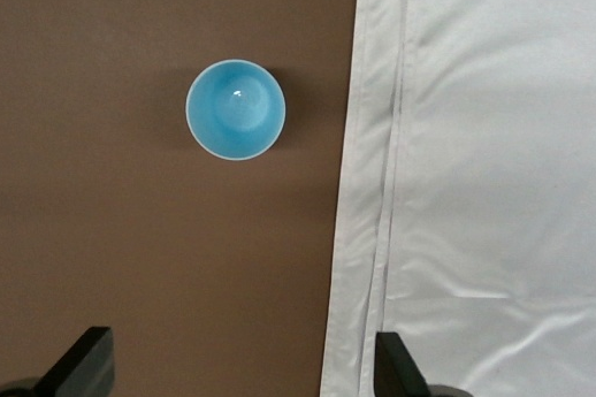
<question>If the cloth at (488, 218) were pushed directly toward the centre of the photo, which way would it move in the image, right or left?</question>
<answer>left</answer>
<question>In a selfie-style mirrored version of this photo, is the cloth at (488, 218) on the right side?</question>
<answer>no</answer>
